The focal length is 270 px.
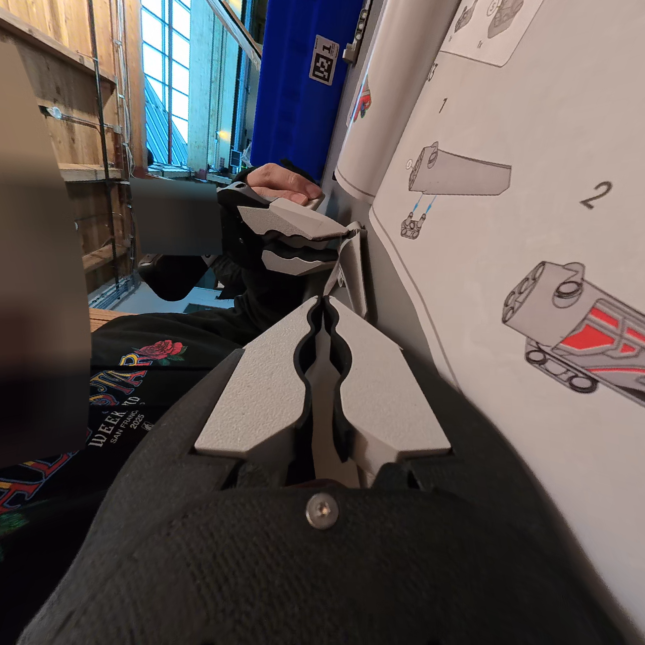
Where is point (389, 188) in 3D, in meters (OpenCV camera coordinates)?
(0.038, -0.076, 0.154)

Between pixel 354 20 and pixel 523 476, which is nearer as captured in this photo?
pixel 523 476

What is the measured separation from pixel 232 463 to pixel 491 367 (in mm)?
74

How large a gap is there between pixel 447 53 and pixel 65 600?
202 millimetres

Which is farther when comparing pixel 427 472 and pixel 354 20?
pixel 354 20

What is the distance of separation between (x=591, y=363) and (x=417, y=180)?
0.106m

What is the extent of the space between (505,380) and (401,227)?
0.091 meters

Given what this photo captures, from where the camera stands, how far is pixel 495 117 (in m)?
0.090

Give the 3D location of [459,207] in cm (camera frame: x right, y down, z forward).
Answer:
(5.1, -4.2, 10.0)

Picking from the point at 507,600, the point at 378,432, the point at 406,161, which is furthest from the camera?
the point at 406,161

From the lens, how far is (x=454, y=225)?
0.333 ft

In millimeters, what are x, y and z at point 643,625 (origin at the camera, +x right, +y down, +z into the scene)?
(53, 50, 44)

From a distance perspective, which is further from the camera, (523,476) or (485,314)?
(485,314)

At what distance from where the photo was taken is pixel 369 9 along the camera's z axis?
280mm

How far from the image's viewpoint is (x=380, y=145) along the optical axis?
15.8 cm

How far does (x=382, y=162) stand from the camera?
16.5 centimetres

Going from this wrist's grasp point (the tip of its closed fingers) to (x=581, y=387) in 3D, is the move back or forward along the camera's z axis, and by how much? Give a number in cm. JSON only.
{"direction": "back", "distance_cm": 9.6}

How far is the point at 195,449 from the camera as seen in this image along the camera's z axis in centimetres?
6.4

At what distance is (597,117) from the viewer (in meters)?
0.061

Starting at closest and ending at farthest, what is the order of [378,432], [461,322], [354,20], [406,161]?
[378,432], [461,322], [406,161], [354,20]

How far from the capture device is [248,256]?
0.269 m

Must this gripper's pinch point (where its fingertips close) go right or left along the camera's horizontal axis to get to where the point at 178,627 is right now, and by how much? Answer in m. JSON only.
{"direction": "left", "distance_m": 0.020}

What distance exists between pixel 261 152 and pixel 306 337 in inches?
14.42

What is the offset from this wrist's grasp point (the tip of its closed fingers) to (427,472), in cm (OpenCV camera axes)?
(2.3, 4.7, -9.3)

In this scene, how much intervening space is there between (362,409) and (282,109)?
410mm

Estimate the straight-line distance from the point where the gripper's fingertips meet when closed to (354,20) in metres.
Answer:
0.384

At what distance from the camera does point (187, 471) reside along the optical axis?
5.9cm
